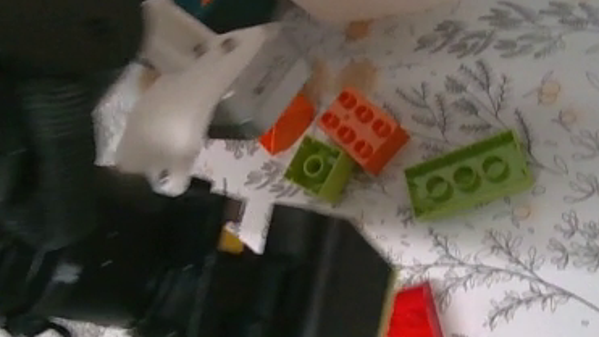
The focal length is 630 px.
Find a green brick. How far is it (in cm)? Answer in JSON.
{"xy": [486, 171], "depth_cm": 33.9}
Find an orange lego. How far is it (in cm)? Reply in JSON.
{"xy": [354, 123], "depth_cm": 38.3}
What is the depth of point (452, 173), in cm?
34.5
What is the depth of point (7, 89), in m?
0.122
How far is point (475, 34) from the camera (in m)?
0.373
